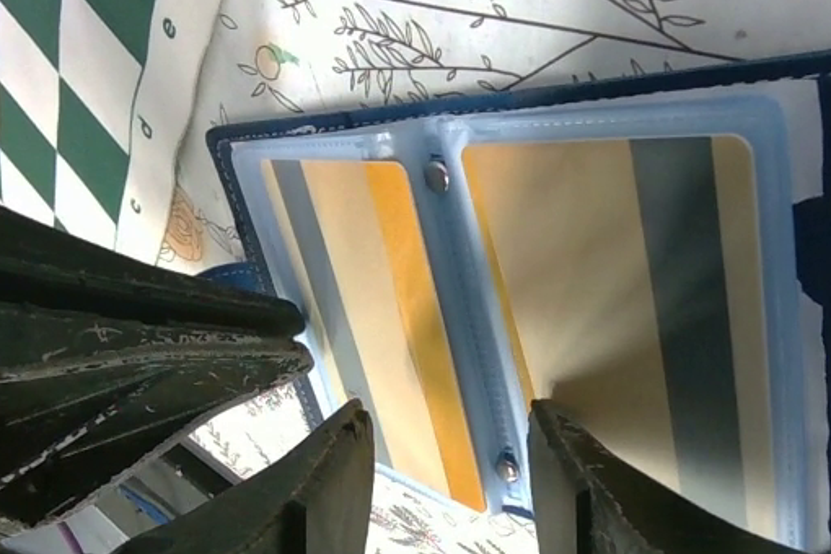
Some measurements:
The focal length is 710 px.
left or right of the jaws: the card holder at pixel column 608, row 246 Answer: The side of the gripper that the card holder at pixel column 608, row 246 is on is the right.
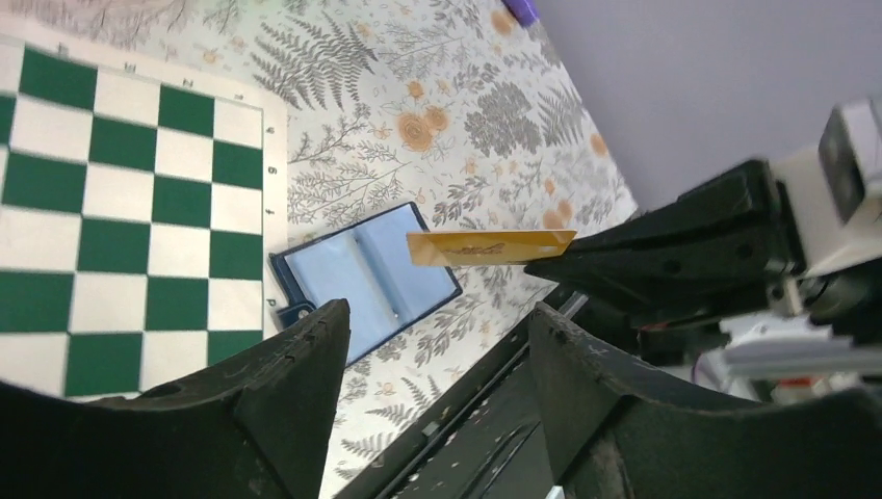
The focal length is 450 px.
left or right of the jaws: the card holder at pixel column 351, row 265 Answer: The side of the gripper that the card holder at pixel column 351, row 265 is on is the left.
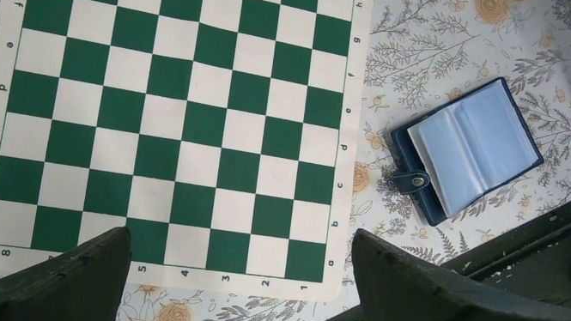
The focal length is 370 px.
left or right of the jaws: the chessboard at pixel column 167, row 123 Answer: The side of the gripper that the chessboard at pixel column 167, row 123 is on is the left.
